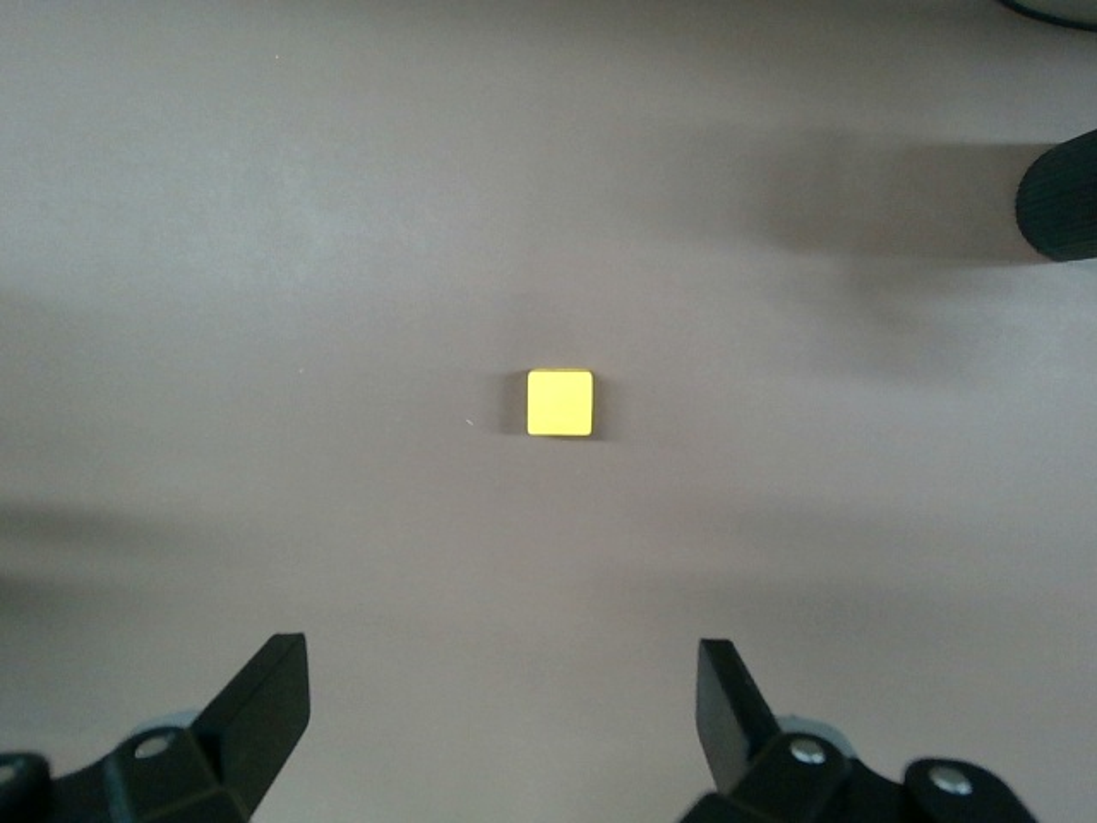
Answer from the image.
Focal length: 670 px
| the yellow block at (561, 393) width (real) | 49mm. |
